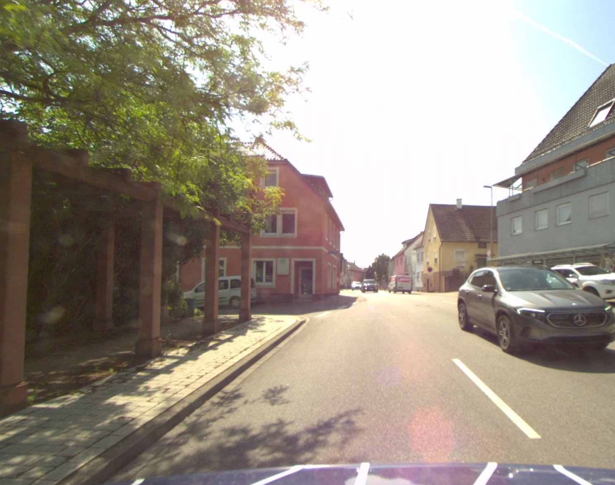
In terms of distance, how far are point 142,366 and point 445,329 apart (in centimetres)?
735

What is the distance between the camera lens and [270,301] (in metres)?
22.9

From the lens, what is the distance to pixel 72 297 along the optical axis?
898 centimetres

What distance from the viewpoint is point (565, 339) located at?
573 centimetres

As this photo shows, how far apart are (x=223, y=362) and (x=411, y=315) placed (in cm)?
873

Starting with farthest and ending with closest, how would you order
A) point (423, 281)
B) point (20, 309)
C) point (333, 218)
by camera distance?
point (423, 281), point (333, 218), point (20, 309)

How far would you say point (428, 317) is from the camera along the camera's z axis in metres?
12.8

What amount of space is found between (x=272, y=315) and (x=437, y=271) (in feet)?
93.3

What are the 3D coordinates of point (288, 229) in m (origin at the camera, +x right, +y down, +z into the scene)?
(-1.05, -0.89, 27.76)

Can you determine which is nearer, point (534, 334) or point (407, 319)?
point (534, 334)

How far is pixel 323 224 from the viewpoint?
75.5 ft

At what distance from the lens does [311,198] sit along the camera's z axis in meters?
23.1

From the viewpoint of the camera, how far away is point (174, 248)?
12422mm

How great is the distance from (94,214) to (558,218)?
75.1 ft

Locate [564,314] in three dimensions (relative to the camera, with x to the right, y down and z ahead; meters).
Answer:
(4.52, 1.24, 5.88)

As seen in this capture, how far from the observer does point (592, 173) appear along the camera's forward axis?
60.3 feet

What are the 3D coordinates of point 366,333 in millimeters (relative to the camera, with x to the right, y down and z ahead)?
(1702, 2521, 10113)

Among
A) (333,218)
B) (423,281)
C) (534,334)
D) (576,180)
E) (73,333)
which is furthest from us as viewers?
(423,281)

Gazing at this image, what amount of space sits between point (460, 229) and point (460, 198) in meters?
4.90

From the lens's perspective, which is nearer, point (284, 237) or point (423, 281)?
point (284, 237)

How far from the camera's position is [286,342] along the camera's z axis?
371 inches

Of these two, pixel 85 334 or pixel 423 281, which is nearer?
pixel 85 334

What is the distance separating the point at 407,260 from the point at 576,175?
3866cm
